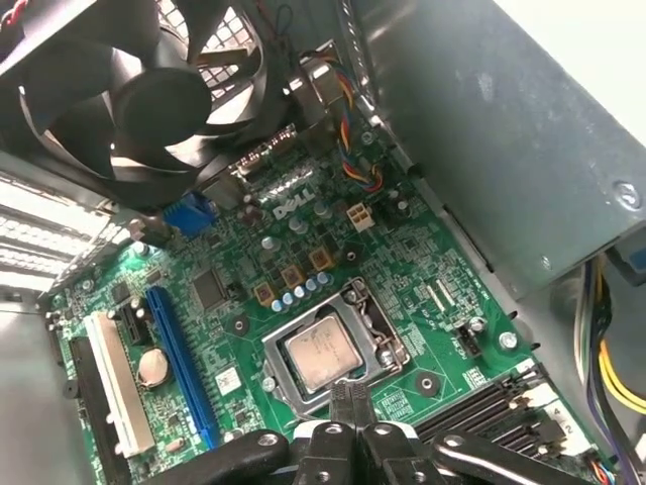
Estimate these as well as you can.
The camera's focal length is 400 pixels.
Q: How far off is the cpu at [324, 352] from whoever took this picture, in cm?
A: About 20.5 cm.
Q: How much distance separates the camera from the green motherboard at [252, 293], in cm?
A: About 23.0 cm from the camera.
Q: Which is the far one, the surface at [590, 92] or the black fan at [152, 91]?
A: I think the black fan at [152, 91].
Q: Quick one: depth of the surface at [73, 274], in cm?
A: It's 26.0 cm away.
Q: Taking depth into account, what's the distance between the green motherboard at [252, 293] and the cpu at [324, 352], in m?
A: Best guess: 0.056 m.
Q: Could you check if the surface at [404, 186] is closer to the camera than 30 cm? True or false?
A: True
